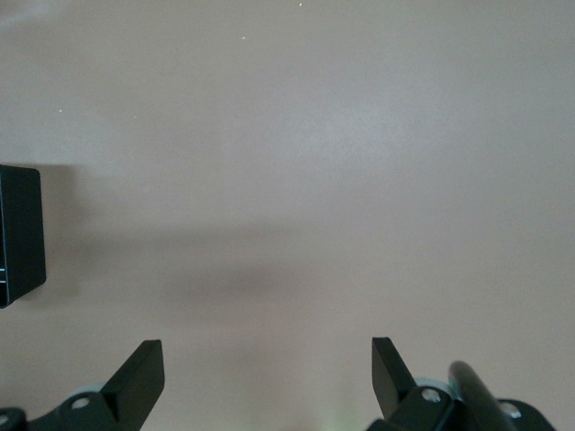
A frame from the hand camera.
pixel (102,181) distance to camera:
65.2 centimeters
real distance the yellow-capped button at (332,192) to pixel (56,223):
Not in this picture
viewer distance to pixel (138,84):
62.9 centimeters
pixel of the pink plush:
Can't see any pink plush
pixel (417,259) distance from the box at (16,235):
69.2 centimeters
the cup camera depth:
Not in this picture
